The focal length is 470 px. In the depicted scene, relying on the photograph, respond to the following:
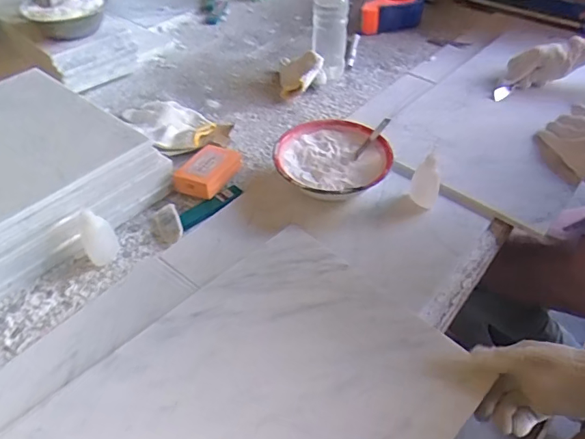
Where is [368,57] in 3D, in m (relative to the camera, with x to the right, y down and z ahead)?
(0.162, -0.343, 0.994)

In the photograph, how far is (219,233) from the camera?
617 millimetres

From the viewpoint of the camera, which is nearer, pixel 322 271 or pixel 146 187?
pixel 322 271

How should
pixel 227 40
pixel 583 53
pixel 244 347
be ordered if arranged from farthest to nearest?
pixel 227 40, pixel 583 53, pixel 244 347

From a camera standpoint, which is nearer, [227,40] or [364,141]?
[364,141]

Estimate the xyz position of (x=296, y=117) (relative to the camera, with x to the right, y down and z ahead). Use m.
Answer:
(0.008, -0.180, 0.838)

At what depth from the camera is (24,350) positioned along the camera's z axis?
53.0cm

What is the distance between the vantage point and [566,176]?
67.6 cm

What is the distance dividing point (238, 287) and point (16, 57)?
691 mm

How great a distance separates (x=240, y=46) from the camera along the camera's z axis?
3.498 ft

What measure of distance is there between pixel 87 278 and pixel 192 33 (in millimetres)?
691

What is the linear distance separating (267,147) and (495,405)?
0.500 metres

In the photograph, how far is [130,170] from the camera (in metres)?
0.649

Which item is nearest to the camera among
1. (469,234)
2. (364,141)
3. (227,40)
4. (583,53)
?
(469,234)

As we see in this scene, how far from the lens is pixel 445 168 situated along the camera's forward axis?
2.229ft

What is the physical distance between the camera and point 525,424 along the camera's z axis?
485 mm

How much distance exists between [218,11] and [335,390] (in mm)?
979

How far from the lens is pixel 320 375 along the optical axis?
1.574ft

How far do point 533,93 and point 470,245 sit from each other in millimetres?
401

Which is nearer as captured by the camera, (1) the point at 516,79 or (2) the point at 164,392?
(2) the point at 164,392

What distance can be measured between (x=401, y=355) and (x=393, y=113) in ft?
1.500

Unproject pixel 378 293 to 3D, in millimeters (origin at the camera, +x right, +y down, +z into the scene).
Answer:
(101, 87, 550)

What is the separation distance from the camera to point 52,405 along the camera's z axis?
0.465 meters
